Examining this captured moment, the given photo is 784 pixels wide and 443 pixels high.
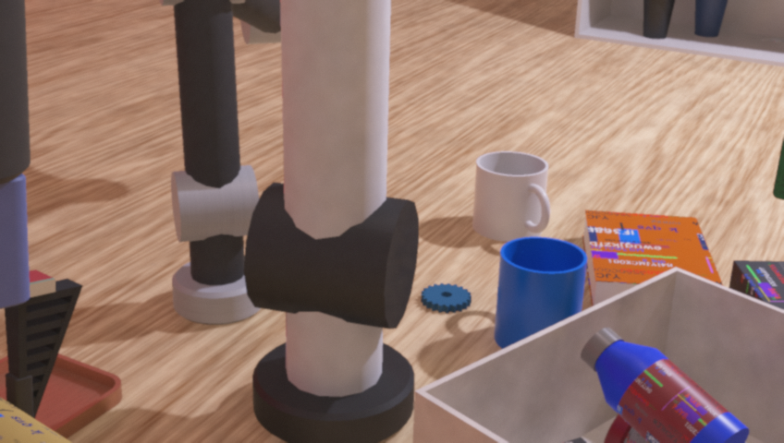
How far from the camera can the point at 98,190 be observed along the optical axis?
1.326 meters

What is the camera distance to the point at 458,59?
1.972 m

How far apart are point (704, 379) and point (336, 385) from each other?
31.0 centimetres

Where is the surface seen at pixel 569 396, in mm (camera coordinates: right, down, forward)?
(139, 137, 826)

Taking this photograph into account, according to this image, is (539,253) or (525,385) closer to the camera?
(525,385)

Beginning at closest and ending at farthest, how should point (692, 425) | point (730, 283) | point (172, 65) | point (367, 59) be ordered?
point (692, 425) → point (367, 59) → point (730, 283) → point (172, 65)

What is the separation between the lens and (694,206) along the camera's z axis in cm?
133.2

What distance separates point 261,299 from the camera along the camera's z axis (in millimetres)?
820

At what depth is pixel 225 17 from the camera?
37.27 inches

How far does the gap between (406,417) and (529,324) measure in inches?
6.43

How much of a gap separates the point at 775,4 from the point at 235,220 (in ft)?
5.120

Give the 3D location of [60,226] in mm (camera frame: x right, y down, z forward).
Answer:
(-383, 6, 1221)

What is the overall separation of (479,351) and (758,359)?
0.255 metres

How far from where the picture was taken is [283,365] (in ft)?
2.909

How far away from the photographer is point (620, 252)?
111.8cm

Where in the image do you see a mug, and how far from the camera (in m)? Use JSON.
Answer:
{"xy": [537, 291], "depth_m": 0.946}

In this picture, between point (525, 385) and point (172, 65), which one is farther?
point (172, 65)

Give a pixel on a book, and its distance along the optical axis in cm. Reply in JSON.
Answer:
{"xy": [641, 250], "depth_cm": 112.3}

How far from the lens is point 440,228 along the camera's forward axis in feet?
4.088
